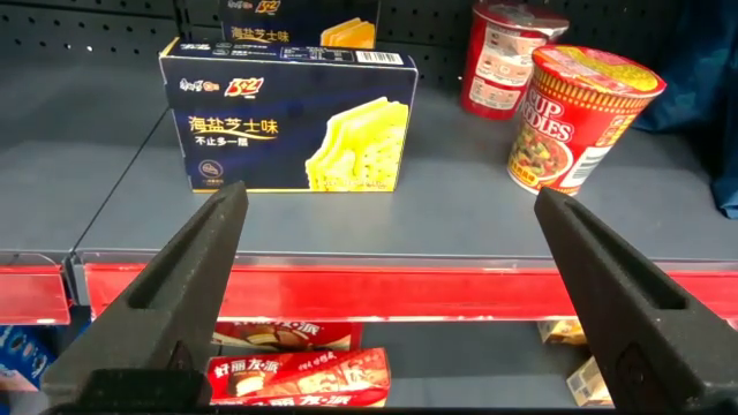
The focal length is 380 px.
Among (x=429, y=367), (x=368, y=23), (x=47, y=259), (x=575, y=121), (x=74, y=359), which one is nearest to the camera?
(x=74, y=359)

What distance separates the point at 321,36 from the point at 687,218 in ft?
1.262

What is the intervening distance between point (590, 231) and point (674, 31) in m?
0.509

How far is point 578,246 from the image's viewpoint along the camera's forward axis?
0.100m

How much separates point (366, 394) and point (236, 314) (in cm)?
30.7

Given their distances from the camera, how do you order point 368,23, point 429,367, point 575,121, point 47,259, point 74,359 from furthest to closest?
point 429,367 > point 368,23 > point 575,121 > point 47,259 > point 74,359

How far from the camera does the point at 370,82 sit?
9.61 inches

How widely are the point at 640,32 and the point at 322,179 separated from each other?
0.446 meters

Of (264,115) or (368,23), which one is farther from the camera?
(368,23)

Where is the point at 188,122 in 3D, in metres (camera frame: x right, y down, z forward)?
(-0.115, -0.055, 0.243)

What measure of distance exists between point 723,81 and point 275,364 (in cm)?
61.8

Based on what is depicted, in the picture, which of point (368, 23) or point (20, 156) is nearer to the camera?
point (20, 156)

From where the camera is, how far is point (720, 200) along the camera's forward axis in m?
0.345

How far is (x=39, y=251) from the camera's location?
0.231m

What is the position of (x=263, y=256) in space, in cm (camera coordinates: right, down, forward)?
(-6.7, 3.2, 24.5)

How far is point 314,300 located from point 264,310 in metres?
0.034

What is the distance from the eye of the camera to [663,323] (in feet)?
0.238

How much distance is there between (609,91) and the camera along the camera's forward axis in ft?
0.821

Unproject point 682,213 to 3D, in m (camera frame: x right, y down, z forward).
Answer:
(0.281, 0.006, 0.332)

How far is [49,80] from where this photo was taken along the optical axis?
15.52 inches

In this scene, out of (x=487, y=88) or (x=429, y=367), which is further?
(x=429, y=367)

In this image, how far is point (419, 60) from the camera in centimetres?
45.5

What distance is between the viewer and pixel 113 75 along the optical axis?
16.26 inches
